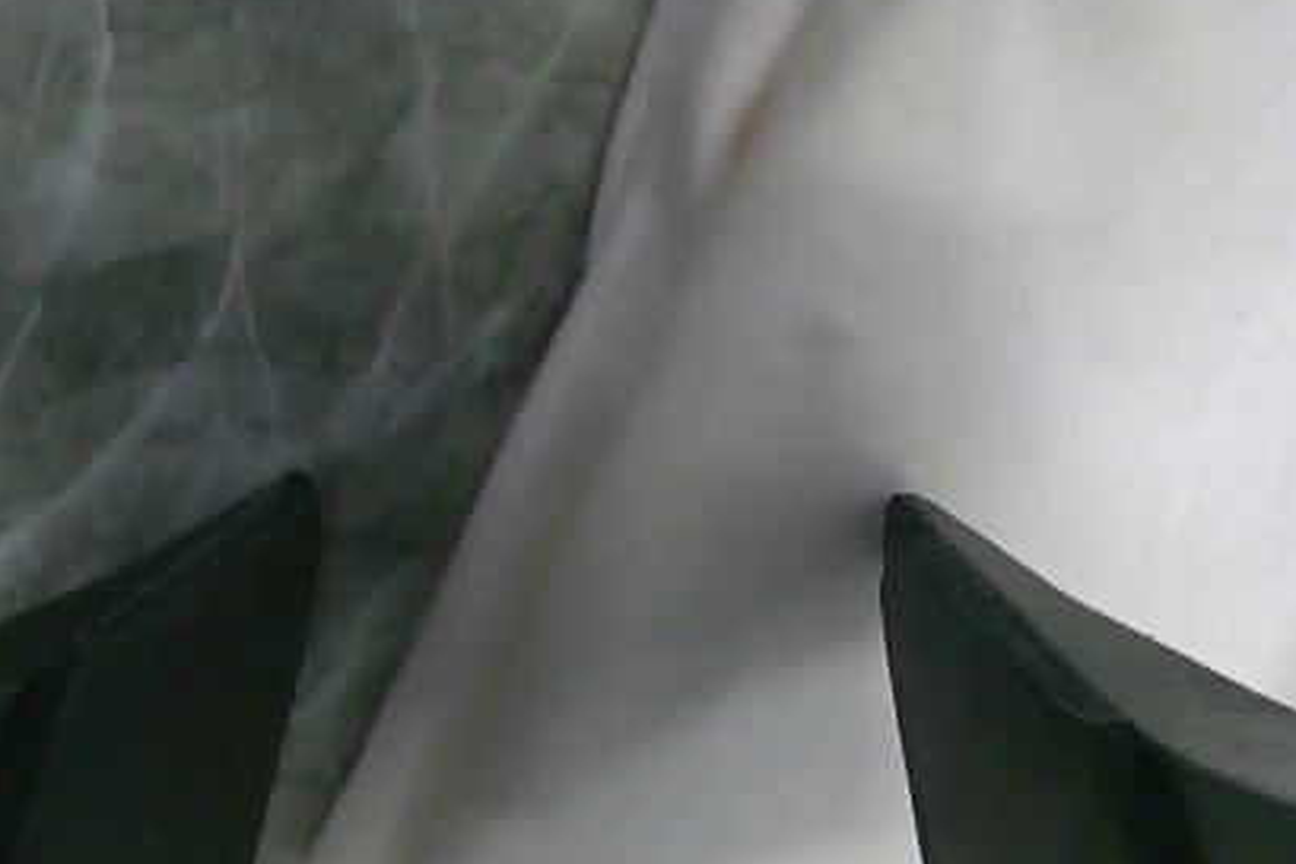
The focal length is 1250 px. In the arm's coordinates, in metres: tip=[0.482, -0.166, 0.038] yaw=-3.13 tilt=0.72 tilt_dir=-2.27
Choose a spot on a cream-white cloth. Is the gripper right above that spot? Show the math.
Cream-white cloth: at (1107, 179)
Spot straight below the gripper: (595, 516)
Gap right in the image ~ 0.068 m
Gap up in the image ~ 0.036 m
Image right, in the arm's axes = (cos(yaw), sin(yaw)) = (cos(-3.13), sin(-3.13)) = (-1.000, -0.012)
Image up, in the arm's axes = (-sin(yaw), cos(yaw)) = (0.012, -1.000)
Move = gap right * image right + gap up * image up = 0.068 * (-1.000, -0.012) + 0.036 * (0.012, -1.000) = (-0.068, -0.037) m
Goal = tip + move = (0.482, -0.166) + (-0.068, -0.037) = (0.414, -0.203) m
Distance to move = sqrt((-0.068)**2 + (-0.037)**2) = 0.077 m
Lined up (within 0.02 m)? 0.077 >= 0.02, so no
